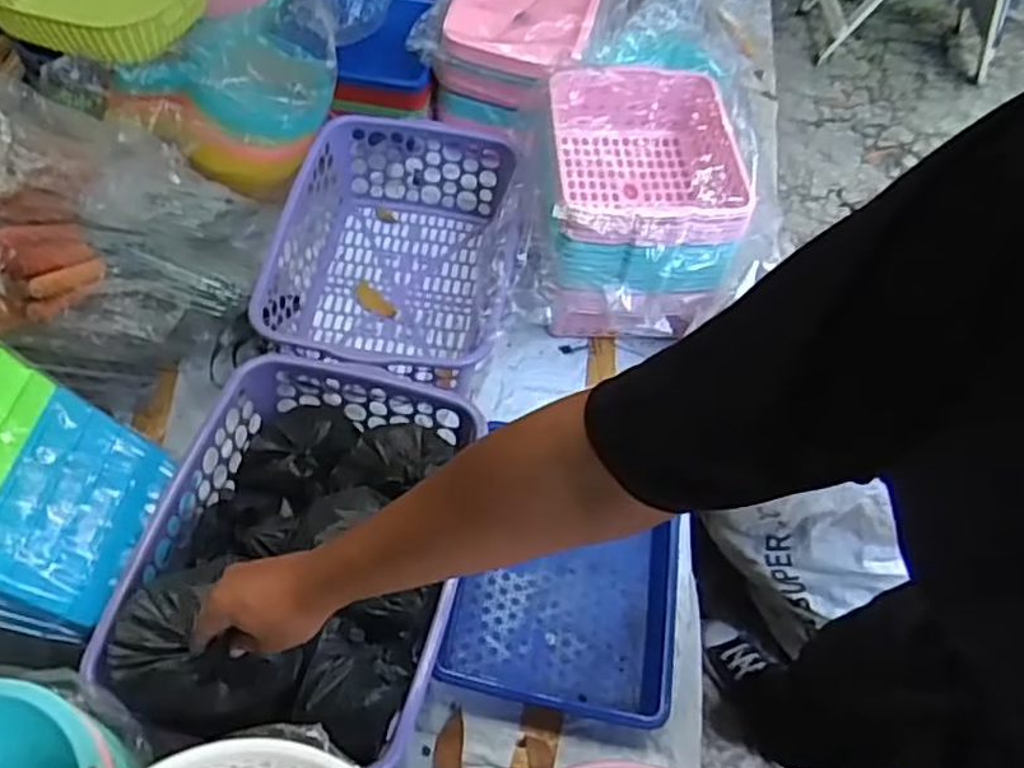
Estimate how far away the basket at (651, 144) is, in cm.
100.0
